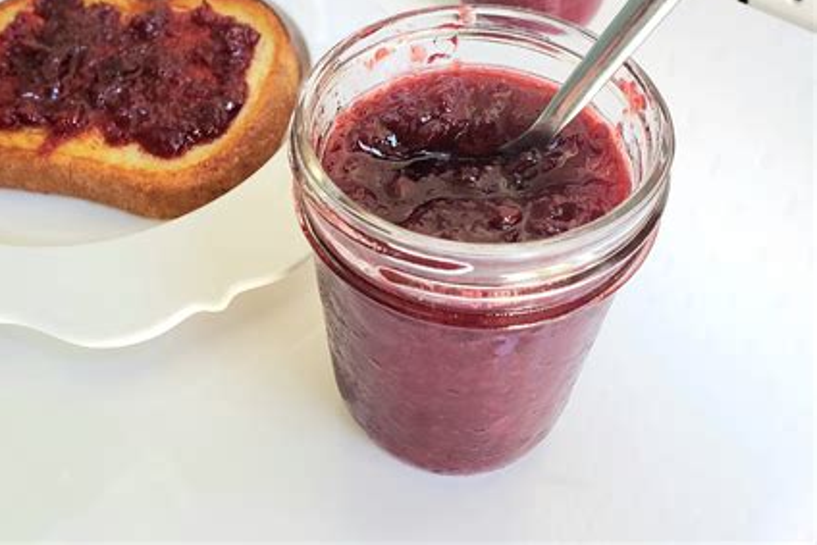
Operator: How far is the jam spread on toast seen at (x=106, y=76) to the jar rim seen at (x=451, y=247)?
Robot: 19.1cm.
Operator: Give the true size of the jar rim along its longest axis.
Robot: 7.3cm.
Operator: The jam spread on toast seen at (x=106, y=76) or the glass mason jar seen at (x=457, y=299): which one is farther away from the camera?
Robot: The jam spread on toast.
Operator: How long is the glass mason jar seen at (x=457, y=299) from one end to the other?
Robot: 9.8cm.
